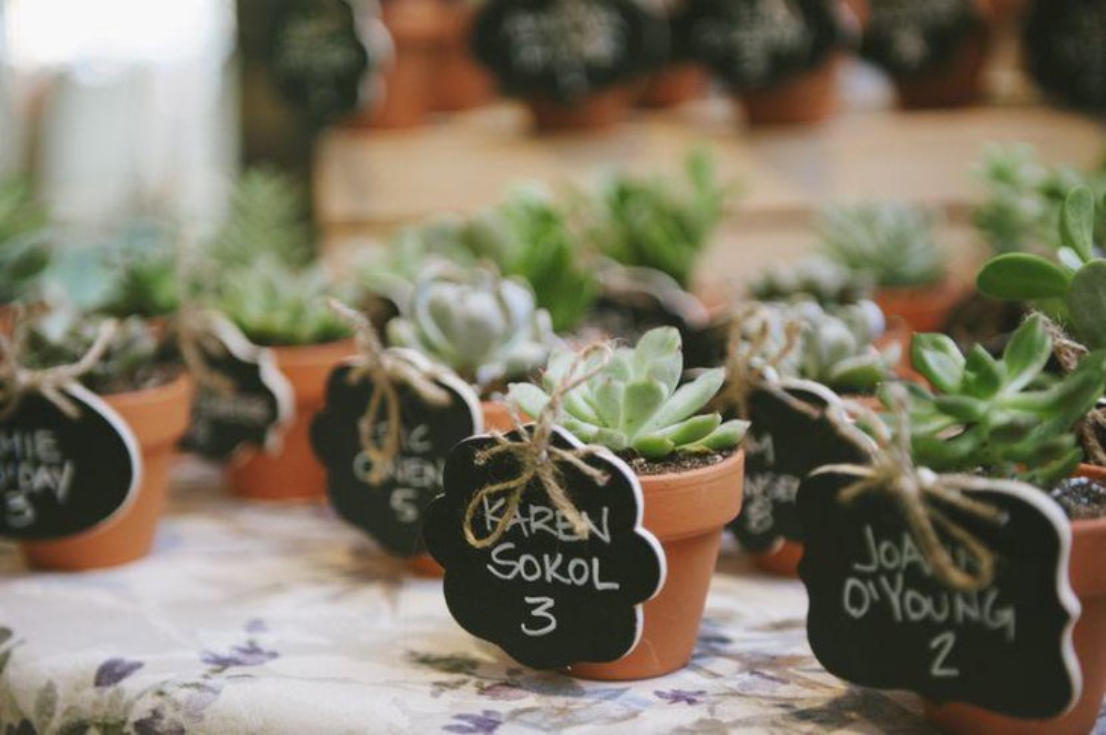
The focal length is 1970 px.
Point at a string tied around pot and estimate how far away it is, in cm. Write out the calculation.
Pixel: (921, 497)
Edge pixels: (837, 411), (991, 581)
Apparent span = √((991 − 837)² + (581 − 411)²) = 229 px
Real span ≈ 5.5 cm
Distance = focal length × real span ÷ apparent span = 1970 × 5.5 ÷ 229 = 47.3 cm
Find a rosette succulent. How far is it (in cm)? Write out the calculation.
Pixel: (637, 400)
Edge pixels: (512, 385), (746, 425)
Apparent span = √((746 − 512)² + (425 − 385)²) = 237 px
Real span ≈ 6.4 cm
Distance = focal length × real span ÷ apparent span = 1970 × 6.4 ÷ 237 = 53.2 cm
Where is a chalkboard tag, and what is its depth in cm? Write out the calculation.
Pixel: (938, 619)
Edge pixels: (805, 555), (1071, 646)
Apparent span = √((1071 − 805)² + (646 − 555)²) = 281 px
Real span ≈ 6.8 cm
Distance = focal length × real span ÷ apparent span = 1970 × 6.8 ÷ 281 = 47.7 cm
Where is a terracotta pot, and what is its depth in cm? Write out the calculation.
Pixel: (688, 566)
Edge pixels: (640, 678), (740, 450)
Apparent span = √((740 − 640)² + (678 − 450)²) = 249 px
Real span ≈ 6.7 cm
Distance = focal length × real span ÷ apparent span = 1970 × 6.7 ÷ 249 = 53.0 cm
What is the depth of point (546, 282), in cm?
70.0
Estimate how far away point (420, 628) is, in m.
0.579
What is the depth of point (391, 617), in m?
0.590
